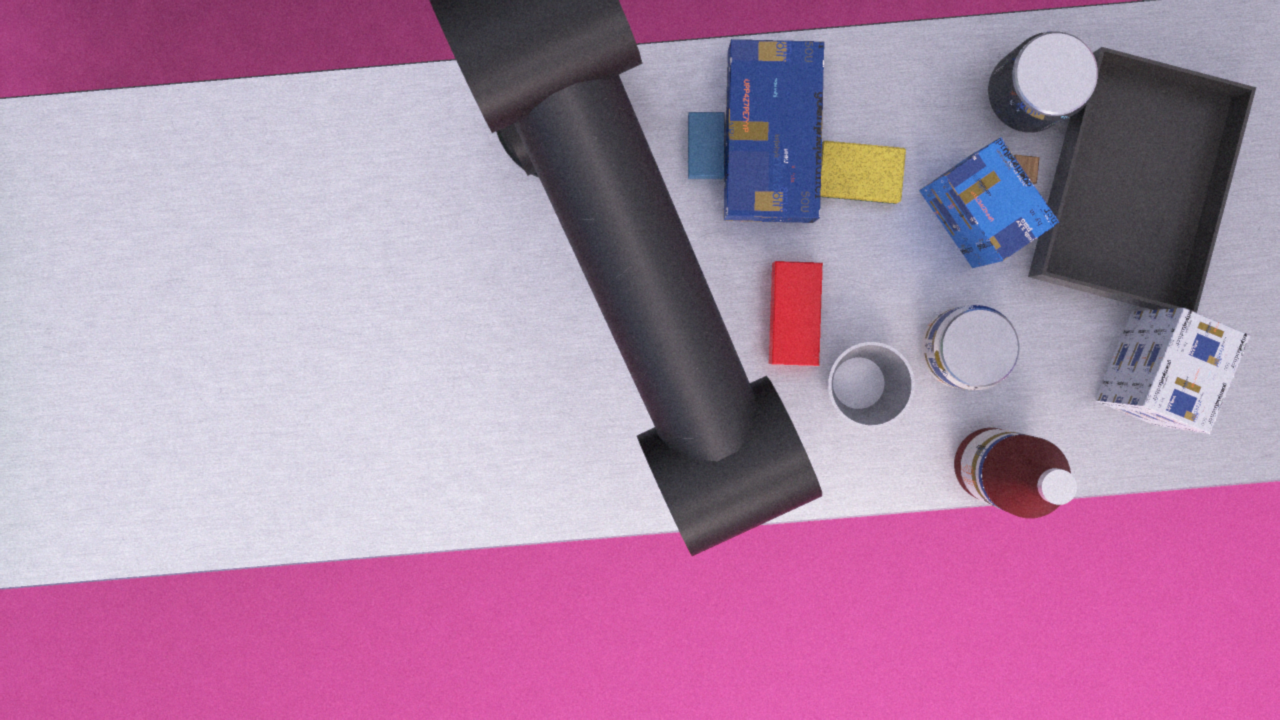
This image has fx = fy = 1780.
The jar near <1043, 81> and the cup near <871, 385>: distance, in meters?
0.35m

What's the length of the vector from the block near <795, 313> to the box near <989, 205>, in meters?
0.23m

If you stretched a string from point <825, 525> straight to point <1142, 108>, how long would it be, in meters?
0.83m

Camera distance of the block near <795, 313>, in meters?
1.78m

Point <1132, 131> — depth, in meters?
1.83m

